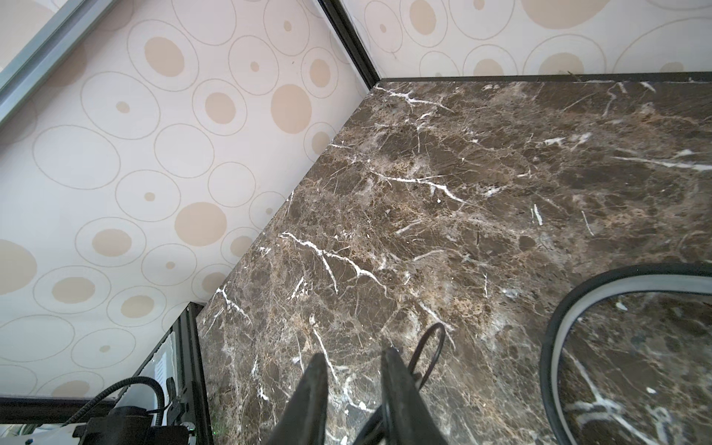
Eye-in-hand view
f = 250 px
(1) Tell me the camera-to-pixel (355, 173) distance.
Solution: 50.7cm.
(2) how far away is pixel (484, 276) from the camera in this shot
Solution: 28.1cm.
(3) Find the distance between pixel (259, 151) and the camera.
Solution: 60.5cm.
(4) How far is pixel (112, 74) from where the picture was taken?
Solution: 42.6cm.
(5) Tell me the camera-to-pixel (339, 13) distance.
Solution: 57.4cm.
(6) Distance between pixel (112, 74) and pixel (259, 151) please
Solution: 26.7cm.
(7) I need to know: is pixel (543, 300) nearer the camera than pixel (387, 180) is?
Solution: Yes.
